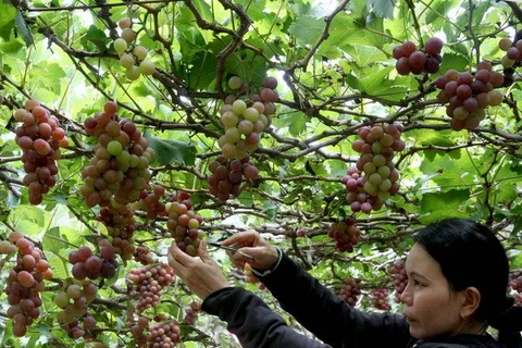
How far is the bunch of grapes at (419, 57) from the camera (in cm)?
174.2
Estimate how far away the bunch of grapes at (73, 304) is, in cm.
218.8
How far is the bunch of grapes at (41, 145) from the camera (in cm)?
183.1
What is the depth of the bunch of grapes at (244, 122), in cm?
171.1
